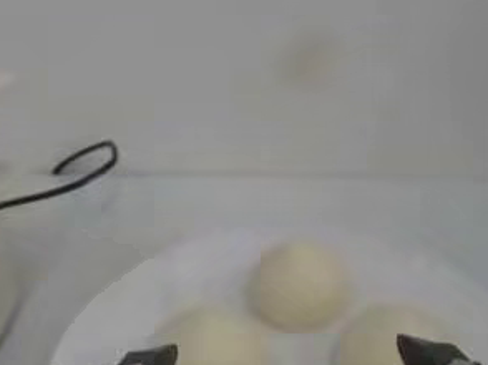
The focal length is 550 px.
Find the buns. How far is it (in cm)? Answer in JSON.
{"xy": [299, 282], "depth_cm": 43.5}
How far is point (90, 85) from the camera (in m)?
0.635
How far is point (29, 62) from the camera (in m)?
0.626
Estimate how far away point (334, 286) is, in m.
0.441
